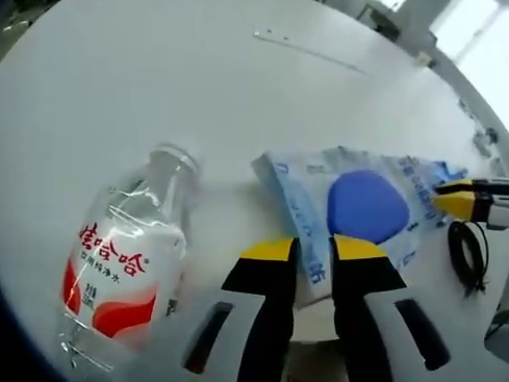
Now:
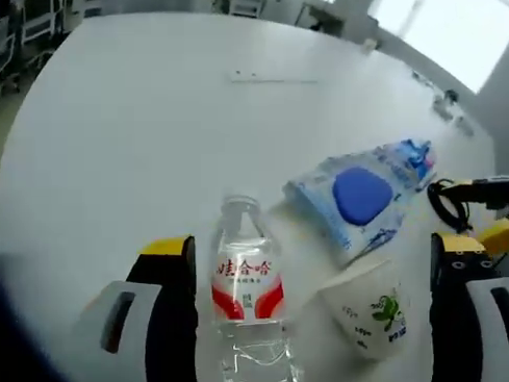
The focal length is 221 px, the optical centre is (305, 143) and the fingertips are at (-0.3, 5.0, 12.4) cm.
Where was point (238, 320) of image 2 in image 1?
[71, 311]
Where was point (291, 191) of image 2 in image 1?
[265, 170]
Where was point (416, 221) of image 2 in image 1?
[428, 265]
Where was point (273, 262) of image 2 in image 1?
[154, 263]
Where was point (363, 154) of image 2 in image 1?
[387, 158]
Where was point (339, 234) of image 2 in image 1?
[311, 255]
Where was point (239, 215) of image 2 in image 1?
[168, 177]
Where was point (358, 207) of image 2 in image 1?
[357, 224]
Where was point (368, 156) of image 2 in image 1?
[392, 163]
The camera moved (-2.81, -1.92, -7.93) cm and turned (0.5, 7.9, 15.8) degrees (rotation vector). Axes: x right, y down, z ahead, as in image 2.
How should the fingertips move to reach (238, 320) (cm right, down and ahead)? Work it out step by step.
Match in image 1: (71, 311)
Lens distortion: too large to triangulate
Depth by eye ~ 9.1 cm
Right of the camera ~ -3.8 cm
Down from the camera ~ 10.0 cm
From the fingertips = (right, down, depth) - fingertips = (-3.8, 10.0, 9.1) - (-0.3, 5.0, 12.4) = (-3.5, 5.0, -3.3) cm
Is that point where the fingertips would close? no
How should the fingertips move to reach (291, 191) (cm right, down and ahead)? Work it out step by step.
Match in image 1: (265, 170)
Lens distortion: small
Corrected for the turn = (265, 170) rotated by (-0.5, -7.9, -15.8) degrees = (242, 187)
Shift in x = 242 - 291 = -49 px
Pixels from centre = 242 - 305 = -63 px
Depth = (focal length * move right - pixels from centre * move ahead) / shift = (221 * (-2.81) - (-63) * (-7.93)) / (-49) = (-621.01 - 499.59) / (-49) = -1120.6 / (-49) = 22.9 cm
Right of the camera = (x - centre x) * depth / focal length = (291 - 305) * 22.9 / 221 = -1.5 cm
Down from the camera = (y - centre y) * depth / focal length = (191 - 143) * 22.9 / 221 = 5.0 cm
From the fingertips = (right, down, depth) - fingertips = (-1.5, 5.0, 22.9) - (-0.3, 5.0, 12.4) = (-1.2, 0.0, 10.5) cm
Is that point where the fingertips would close? no
